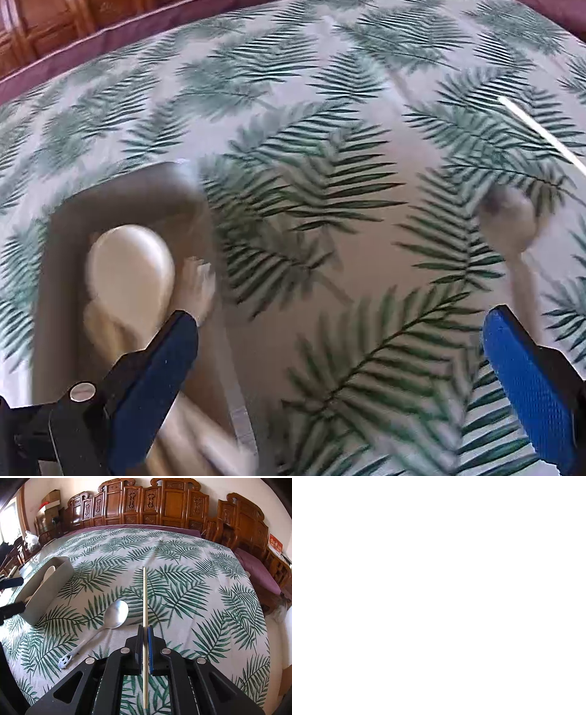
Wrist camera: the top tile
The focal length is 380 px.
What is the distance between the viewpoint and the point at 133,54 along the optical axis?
1.639ft

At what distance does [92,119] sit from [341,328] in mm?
388

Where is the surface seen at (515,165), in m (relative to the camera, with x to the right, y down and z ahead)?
(0.181, -0.058, 0.265)

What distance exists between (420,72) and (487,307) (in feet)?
0.87

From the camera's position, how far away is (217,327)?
0.23 metres

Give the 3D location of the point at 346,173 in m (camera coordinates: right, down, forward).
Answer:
(0.041, -0.050, 0.286)

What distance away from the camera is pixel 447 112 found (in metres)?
0.31

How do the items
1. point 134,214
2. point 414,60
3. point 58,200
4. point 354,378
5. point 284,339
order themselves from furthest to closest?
point 414,60, point 58,200, point 134,214, point 284,339, point 354,378

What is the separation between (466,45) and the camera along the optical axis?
0.39m

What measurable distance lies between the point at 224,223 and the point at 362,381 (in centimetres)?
14.8

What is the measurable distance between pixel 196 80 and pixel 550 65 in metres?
0.44

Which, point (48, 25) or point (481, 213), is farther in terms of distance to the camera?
point (48, 25)

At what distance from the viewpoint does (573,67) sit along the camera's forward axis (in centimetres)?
34.3

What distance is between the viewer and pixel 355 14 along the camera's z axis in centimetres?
47.1

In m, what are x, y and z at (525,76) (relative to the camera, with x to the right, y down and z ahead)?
(0.259, -0.181, 0.336)

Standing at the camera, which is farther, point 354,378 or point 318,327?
point 318,327

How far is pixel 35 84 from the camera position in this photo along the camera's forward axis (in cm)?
82.1

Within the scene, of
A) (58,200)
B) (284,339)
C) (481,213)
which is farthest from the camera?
(58,200)

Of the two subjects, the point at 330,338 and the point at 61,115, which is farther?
the point at 61,115

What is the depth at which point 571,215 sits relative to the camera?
0.23 m

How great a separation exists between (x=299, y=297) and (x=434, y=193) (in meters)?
0.12

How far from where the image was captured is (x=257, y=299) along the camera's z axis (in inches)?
9.27

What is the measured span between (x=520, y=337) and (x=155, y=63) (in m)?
0.53
